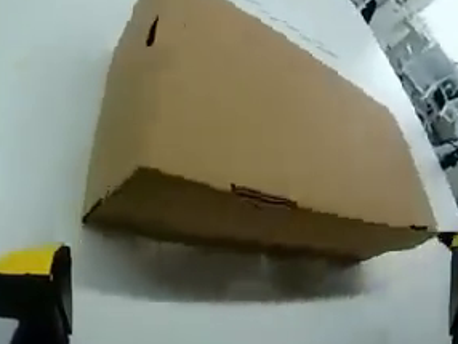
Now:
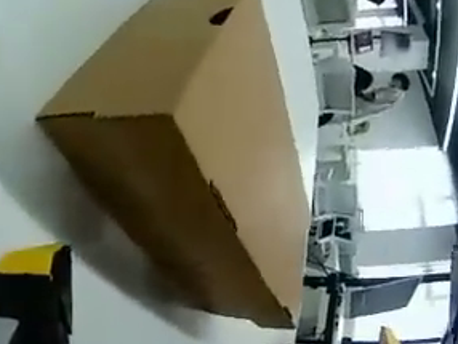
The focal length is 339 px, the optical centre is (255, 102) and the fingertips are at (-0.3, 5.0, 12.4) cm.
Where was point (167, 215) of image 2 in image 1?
[239, 227]
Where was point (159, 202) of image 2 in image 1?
[219, 224]
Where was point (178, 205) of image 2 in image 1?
[238, 217]
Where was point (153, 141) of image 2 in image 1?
[156, 191]
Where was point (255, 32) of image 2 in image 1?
[208, 9]
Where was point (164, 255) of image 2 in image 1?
[278, 250]
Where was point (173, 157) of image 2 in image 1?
[185, 191]
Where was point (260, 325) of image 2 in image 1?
[405, 249]
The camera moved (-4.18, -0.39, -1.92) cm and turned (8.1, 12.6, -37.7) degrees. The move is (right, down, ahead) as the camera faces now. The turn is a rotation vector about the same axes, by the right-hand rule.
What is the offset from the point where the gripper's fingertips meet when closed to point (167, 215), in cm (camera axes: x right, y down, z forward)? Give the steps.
Match in image 1: (239, 227)
Lens distortion: significant, but it mostly cancels in the depth
Without the rotation = (239, 227) rotated by (-8.1, -12.6, 37.7) degrees = (64, 224)
Disparity in x = 64 - 167 = -103 px
Pixels from centre = 64 - 255 = -191 px
Depth = (focal length * move right - pixels from centre * move ahead) / disparity = (339 * (-4.18) - (-191) * (-1.92)) / (-103) = (-1417.02 - 366.72) / (-103) = -1783.74 / (-103) = 17.3 cm
Right of the camera: about -4.8 cm
Down from the camera: about 6.2 cm
Offset = (right, down, depth) - fingertips = (-4.8, 6.2, 17.3) - (-0.3, 5.0, 12.4) = (-4.5, 1.2, 4.9) cm
Between the fingers? no
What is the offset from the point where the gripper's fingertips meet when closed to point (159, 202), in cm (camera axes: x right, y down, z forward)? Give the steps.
Match in image 1: (219, 224)
Lens distortion: small
Without the rotation = (219, 224) rotated by (-8.1, -12.6, 37.7) degrees = (47, 209)
Disparity in x = 47 - 159 = -112 px
Pixels from centre = 47 - 255 = -208 px
Depth = (focal length * move right - pixels from centre * move ahead) / disparity = (339 * (-4.18) - (-208) * (-1.92)) / (-112) = (-1417.02 - 399.36) / (-112) = -1816.38 / (-112) = 16.2 cm
Right of the camera: about -4.9 cm
Down from the camera: about 5.1 cm
Offset = (right, down, depth) - fingertips = (-4.9, 5.1, 16.2) - (-0.3, 5.0, 12.4) = (-4.6, 0.1, 3.8) cm
Between the fingers? no
